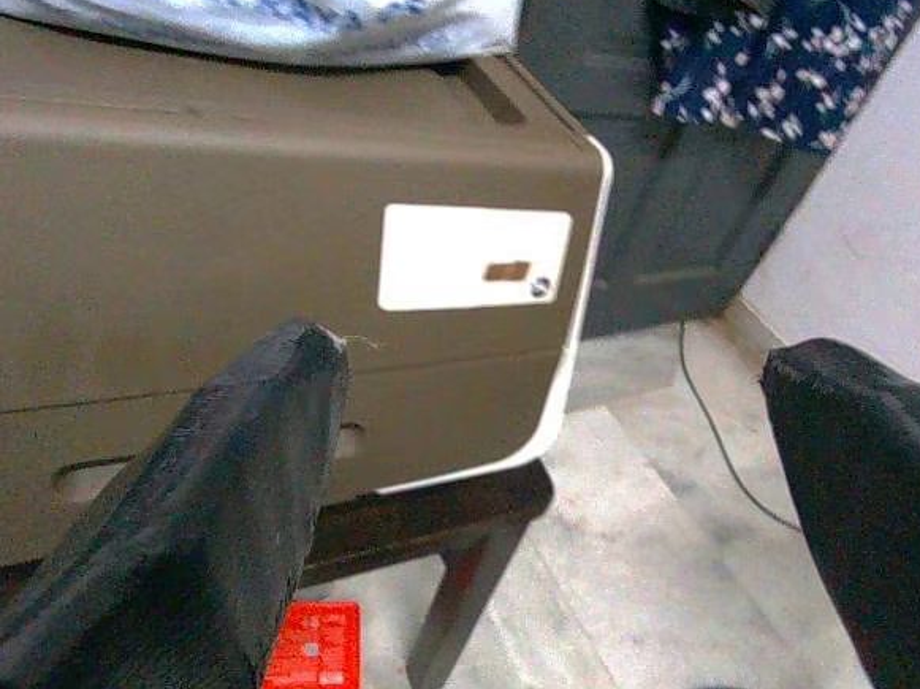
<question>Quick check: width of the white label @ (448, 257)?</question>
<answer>5.0cm</answer>
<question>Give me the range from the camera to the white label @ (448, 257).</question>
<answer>30.4cm</answer>
